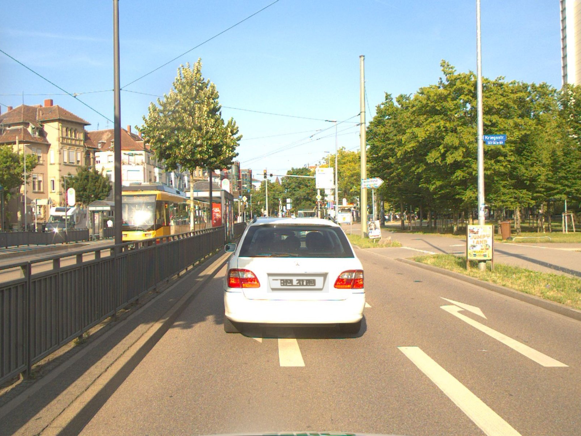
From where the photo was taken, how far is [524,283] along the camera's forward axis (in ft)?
39.9

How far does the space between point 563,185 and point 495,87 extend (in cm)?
735

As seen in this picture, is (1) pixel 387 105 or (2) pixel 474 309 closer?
(2) pixel 474 309

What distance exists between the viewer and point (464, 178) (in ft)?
118

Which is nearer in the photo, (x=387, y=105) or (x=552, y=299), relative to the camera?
(x=552, y=299)

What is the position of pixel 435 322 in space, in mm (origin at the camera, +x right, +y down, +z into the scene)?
(2114, 1451, 8610)

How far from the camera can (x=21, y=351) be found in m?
4.67

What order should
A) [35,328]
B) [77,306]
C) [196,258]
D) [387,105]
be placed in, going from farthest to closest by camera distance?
[387,105] > [196,258] > [77,306] > [35,328]

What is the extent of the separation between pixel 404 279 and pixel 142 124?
9.99m

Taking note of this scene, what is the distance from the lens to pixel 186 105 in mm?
19231

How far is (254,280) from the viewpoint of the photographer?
660 cm

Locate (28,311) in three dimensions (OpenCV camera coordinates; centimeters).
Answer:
(-216, 73, 481)

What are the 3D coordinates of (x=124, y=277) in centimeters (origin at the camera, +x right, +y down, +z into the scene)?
(-233, 80, 818)

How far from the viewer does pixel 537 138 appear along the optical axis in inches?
1343

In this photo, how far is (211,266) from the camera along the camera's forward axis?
16528 millimetres

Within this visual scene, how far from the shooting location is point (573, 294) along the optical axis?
34.5 ft

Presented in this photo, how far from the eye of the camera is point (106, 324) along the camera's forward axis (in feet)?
24.7

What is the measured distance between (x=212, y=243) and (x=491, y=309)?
13249 mm

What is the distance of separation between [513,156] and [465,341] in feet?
89.8

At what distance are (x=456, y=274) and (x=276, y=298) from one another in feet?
30.1

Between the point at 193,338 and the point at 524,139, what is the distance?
31.6 metres

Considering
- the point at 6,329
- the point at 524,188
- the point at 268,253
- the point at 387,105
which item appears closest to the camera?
the point at 6,329

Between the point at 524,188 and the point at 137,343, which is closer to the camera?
the point at 137,343
